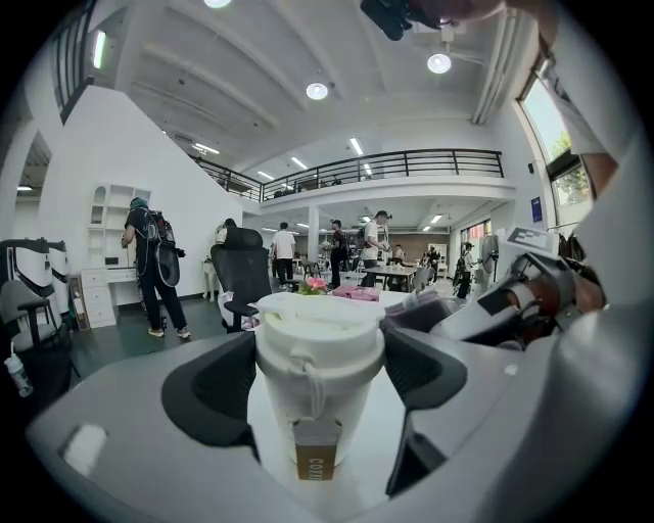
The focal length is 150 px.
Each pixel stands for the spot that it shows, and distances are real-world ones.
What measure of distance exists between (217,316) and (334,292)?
2.074 meters

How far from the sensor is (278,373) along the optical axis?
64mm

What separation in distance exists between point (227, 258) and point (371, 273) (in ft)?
5.647

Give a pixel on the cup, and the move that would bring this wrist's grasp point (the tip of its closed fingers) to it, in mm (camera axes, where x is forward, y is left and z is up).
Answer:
(318, 379), offset (-50, 10, -2)

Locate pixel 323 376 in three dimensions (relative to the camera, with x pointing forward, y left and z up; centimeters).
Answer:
(6.0, 0.0, -5.4)

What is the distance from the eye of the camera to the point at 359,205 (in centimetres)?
443.7

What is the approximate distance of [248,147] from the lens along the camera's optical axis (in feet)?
19.009

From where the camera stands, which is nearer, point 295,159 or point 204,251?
point 204,251

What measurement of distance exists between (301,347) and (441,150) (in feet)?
16.261

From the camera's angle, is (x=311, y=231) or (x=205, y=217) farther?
(x=311, y=231)

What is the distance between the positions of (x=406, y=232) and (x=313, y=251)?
4.904m

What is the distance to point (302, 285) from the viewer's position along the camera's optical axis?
0.488m

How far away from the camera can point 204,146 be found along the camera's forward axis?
195.22 inches

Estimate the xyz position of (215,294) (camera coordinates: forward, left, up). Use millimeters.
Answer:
(2804, 2249, -751)

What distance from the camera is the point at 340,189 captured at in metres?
3.966

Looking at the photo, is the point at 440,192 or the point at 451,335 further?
the point at 440,192

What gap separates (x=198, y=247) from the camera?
251.8 cm

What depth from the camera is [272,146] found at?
17.861ft
